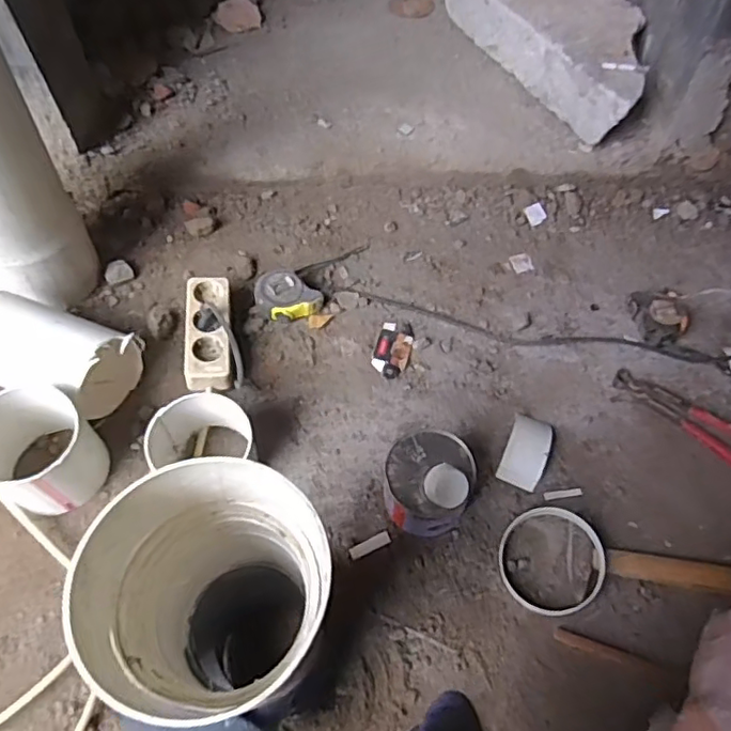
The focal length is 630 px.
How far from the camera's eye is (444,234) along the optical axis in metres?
1.015

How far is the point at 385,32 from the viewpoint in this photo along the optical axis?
1.197m

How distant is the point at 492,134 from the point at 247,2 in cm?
56.1

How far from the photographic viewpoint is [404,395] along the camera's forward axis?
0.852m

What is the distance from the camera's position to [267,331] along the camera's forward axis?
2.978 feet

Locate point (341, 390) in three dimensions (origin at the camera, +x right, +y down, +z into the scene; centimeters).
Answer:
(-3.1, 3.4, 85.9)

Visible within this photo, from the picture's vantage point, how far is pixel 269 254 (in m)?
1.002

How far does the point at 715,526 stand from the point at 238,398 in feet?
2.039

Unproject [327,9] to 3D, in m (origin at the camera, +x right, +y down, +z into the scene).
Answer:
(-0.074, -0.712, 1.248)

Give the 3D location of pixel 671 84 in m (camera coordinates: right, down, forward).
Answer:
(0.473, -0.434, 0.930)

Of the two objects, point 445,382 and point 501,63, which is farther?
point 501,63

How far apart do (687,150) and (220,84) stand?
79.8cm

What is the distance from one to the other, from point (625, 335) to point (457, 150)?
0.397m

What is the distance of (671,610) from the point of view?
69.1cm

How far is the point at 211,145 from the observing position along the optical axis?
1040mm

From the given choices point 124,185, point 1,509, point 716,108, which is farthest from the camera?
point 124,185

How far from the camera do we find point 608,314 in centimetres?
93.2

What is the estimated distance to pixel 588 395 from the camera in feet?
2.771

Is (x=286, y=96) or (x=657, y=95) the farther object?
(x=286, y=96)

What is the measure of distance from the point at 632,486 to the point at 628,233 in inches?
17.72

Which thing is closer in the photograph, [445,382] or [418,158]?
[445,382]

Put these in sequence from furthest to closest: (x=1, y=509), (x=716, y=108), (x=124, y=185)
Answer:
(x=124, y=185) → (x=716, y=108) → (x=1, y=509)

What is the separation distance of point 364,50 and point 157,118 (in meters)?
0.400
